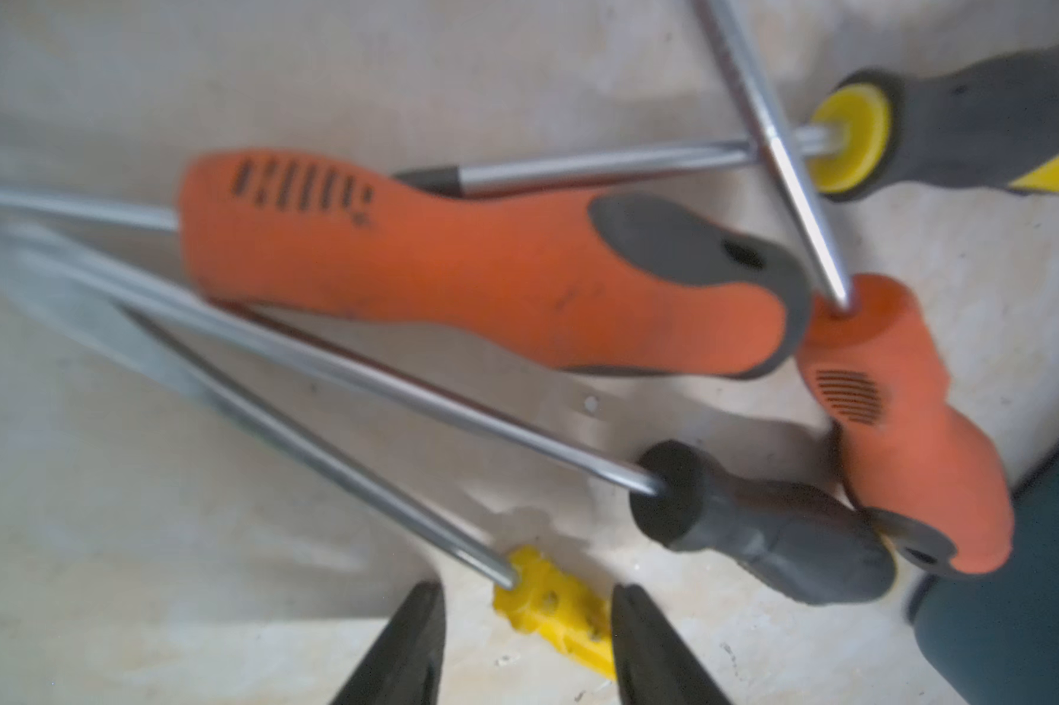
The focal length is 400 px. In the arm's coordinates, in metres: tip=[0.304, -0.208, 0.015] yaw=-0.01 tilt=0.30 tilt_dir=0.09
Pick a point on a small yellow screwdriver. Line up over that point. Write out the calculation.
Small yellow screwdriver: at (554, 609)
Going straight down, the gripper lands at: (513, 593)
Error right in the picture ≈ 0.007 m
Error up in the picture ≈ 0.001 m
Picture right, in the arm's axes = (cos(yaw), sin(yaw)) = (cos(-0.01), sin(-0.01)) = (1.000, -0.010)
Picture up, in the arm's axes = (-sin(yaw), cos(yaw)) = (0.010, 1.000)
Move = error right × picture right + error up × picture up = 0.007 × (1.000, -0.010) + 0.001 × (0.010, 1.000) = (0.007, 0.001) m
New position = tip + move = (0.304, -0.208) + (0.007, 0.001) = (0.311, -0.207) m
Distance to move = √(0.007² + 0.001²) = 0.007 m
Lined up to begin with (within 0.02 m)? 0.007 < 0.02, so yes
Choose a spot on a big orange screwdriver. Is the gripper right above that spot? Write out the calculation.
Big orange screwdriver: at (487, 265)
Going straight down, the gripper lands at: (513, 593)
Error right in the picture ≈ -0.007 m
Error up in the picture ≈ 0.076 m
Picture right, in the arm's axes = (cos(yaw), sin(yaw)) = (cos(-0.01), sin(-0.01)) = (1.000, -0.010)
Picture up, in the arm's axes = (-sin(yaw), cos(yaw)) = (0.010, 1.000)
Move = error right × picture right + error up × picture up = -0.007 × (1.000, -0.010) + 0.076 × (0.010, 1.000) = (-0.006, 0.076) m
New position = tip + move = (0.304, -0.208) + (-0.006, 0.076) = (0.298, -0.132) m
Distance to move = √((-0.006)² + 0.076²) = 0.076 m
Lined up (within 0.02 m)? 0.076 ≥ 0.02, so no
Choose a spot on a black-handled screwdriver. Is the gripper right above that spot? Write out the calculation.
Black-handled screwdriver: at (764, 535)
Going straight down, the gripper lands at: (513, 593)
Error right in the picture ≈ 0.051 m
Error up in the picture ≈ 0.019 m
Picture right, in the arm's axes = (cos(yaw), sin(yaw)) = (cos(-0.01), sin(-0.01)) = (1.000, -0.010)
Picture up, in the arm's axes = (-sin(yaw), cos(yaw)) = (0.010, 1.000)
Move = error right × picture right + error up × picture up = 0.051 × (1.000, -0.010) + 0.019 × (0.010, 1.000) = (0.051, 0.018) m
New position = tip + move = (0.304, -0.208) + (0.051, 0.018) = (0.355, -0.190) m
Distance to move = √(0.051² + 0.018²) = 0.054 m
Lined up (within 0.02 m)? 0.054 ≥ 0.02, so no
